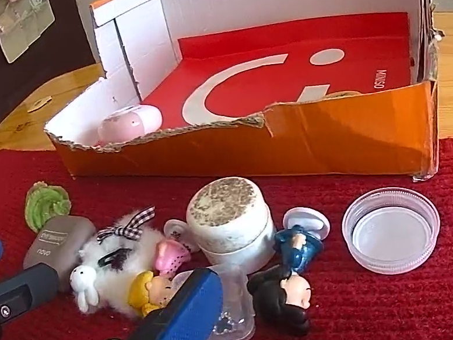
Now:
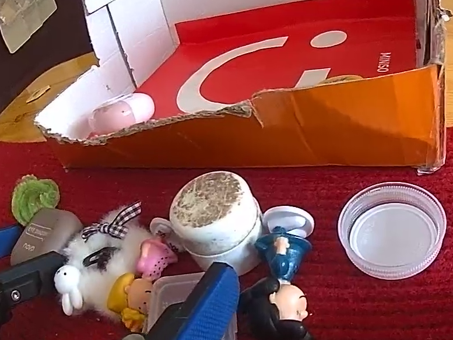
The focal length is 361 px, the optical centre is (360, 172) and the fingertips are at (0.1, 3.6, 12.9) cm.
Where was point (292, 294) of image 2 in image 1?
[299, 284]
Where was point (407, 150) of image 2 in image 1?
[403, 159]
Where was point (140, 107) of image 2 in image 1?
[149, 118]
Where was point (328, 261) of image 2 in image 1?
[332, 258]
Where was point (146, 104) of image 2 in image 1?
[154, 115]
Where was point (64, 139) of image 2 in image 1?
[77, 146]
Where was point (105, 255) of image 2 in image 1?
[119, 256]
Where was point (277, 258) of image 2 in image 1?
[293, 251]
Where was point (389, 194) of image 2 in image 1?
[388, 198]
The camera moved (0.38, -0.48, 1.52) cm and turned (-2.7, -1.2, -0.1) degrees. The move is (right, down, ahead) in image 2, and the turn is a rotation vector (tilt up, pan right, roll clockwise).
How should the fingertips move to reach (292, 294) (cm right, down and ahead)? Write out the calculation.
In image 1: (299, 284)
Lens distortion: small
With the camera's turn undone = (299, 284) rotated by (2.7, 1.2, 0.1) degrees = (307, 265)
Shift in y = 265 − 294 = -29 px
Pixels from centre = 265 − 172 = 93 px
Depth = (focal length × move down − pixels from centre × move ahead) ÷ shift = (361 × (-0.48) − 93 × 1.52) ÷ (-29) = (-173.28 − 141.36) ÷ (-29) = -314.64 ÷ (-29) = 10.8 cm
Right of the camera ≈ -2.1 cm
Down from the camera ≈ 3.9 cm
From the fingertips = (right, down, depth) − fingertips = (-2.1, 3.9, 10.8) − (0.1, 3.6, 12.9) = (-2.2, 0.3, -2.1) cm
Would the fingertips close on that exact spot? maybe
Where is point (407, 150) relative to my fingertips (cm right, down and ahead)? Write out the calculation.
In image 1: (403, 159)
Lens distortion: small
With the camera's turn undone = (403, 159) rotated by (2.7, 1.2, 0.1) degrees = (411, 142)
Shift in y = 142 − 150 = -8 px, too small to triangulate
Depth ≈ 16.1 cm
Right of the camera = (x − centre x) × depth ÷ focal length = (407 − 360) × 16.1 ÷ 361 = 2.1 cm
Down from the camera = (y − centre y) × depth ÷ focal length = (150 − 172) × 16.1 ÷ 361 = -1.0 cm
From the fingertips = (right, down, depth) − fingertips = (2.1, -1.0, 16.1) − (0.1, 3.6, 12.9) = (2.0, -4.6, 3.2) cm
Would the fingertips close on that exact spot? no
